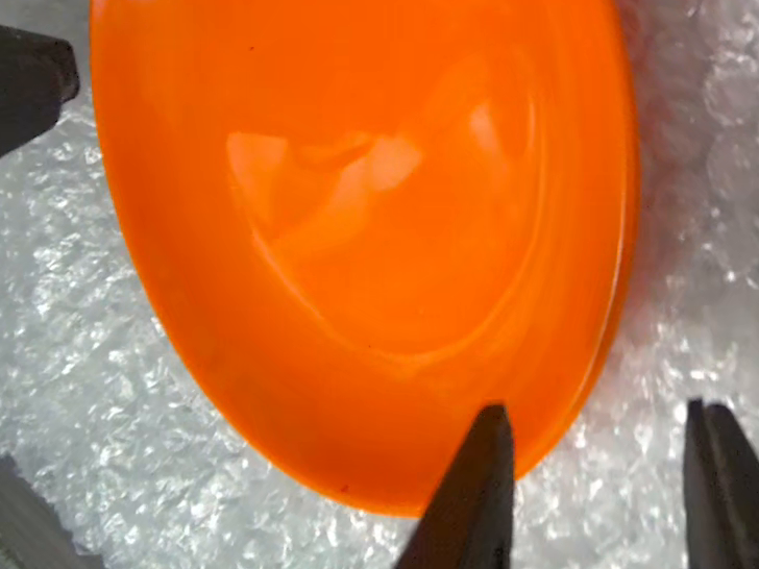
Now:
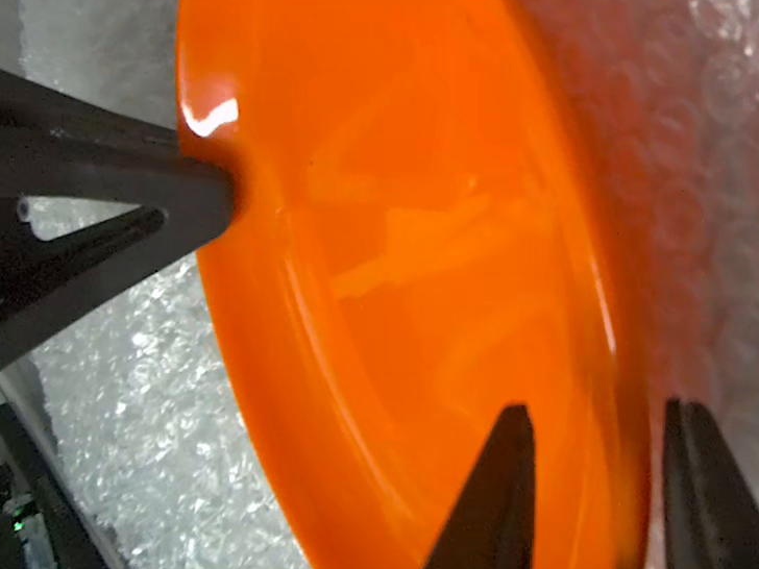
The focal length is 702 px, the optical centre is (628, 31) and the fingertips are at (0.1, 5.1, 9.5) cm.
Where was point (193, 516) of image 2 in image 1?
[105, 425]
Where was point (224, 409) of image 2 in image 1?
[138, 315]
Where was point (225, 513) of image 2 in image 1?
[141, 418]
